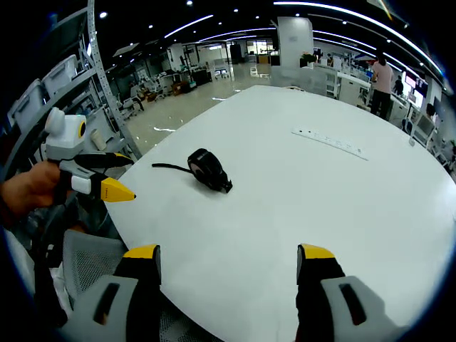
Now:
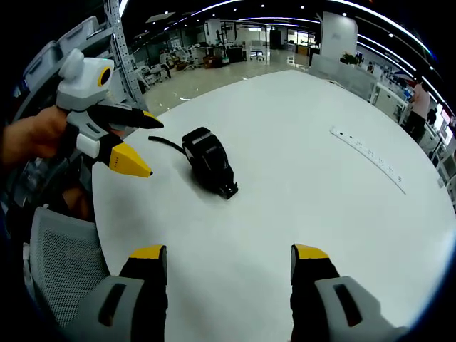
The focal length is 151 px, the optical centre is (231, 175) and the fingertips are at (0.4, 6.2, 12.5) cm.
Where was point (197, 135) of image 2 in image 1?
[199, 154]
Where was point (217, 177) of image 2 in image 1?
[217, 179]
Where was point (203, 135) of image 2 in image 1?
[203, 153]
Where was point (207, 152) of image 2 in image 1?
[208, 164]
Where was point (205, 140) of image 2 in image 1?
[205, 156]
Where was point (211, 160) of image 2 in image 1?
[212, 168]
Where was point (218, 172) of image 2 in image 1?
[217, 176]
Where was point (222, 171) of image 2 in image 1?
[219, 175]
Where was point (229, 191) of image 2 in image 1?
[226, 187]
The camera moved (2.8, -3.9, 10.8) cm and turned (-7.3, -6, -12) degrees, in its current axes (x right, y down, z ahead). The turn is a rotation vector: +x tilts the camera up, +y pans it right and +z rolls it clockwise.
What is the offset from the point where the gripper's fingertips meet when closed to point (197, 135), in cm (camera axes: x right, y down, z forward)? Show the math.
Same point in image 1: (199, 154)
Lens distortion: small
With the camera's turn undone = (199, 154) rotated by (7.3, 6, 12) degrees = (222, 130)
Disparity in x = 222 − 197 = 25 px
Pixels from centre = 222 − 231 = -9 px
Depth = (focal length × move right − pixels from centre × move ahead) / disparity = (151 × 2.8 − (-9) × 10.8) / 25 = (422.8 − (-97.2)) / 25 = 520 / 25 = 20.8 cm
Right of the camera ≈ -4.8 cm
Down from the camera ≈ -5.7 cm
Offset = (right, down, depth) − fingertips = (-4.8, -5.7, 20.8) − (0.4, 6.2, 12.5) = (-5.2, -11.9, 8.3) cm
Is that point where the fingertips would close? no
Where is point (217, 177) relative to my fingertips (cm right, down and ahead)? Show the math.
Same point in image 1: (217, 179)
Lens distortion: small
With the camera's turn undone = (217, 179) rotated by (7.3, 6, 12) degrees = (234, 158)
Disparity in y = 158 − 177 = -19 px
Pixels from centre = 158 − 175 = -17 px
Depth = (focal length × move down − pixels from centre × move ahead) / disparity = (151 × (-3.9) − (-17) × 10.8) / (-19) = (-588.9 − (-183.6)) / (-19) = -405.3 / (-19) = 21.3 cm
Right of the camera = (x − centre x) × depth / focal length = (217 − 231) × 21.3 / 151 = -2.0 cm
Down from the camera = (y − centre y) × depth / focal length = (177 − 175) × 21.3 / 151 = 0.3 cm
Offset = (right, down, depth) − fingertips = (-2.0, 0.3, 21.3) − (0.4, 6.2, 12.5) = (-2.4, -5.9, 8.8) cm
Is that point where the fingertips would close? no
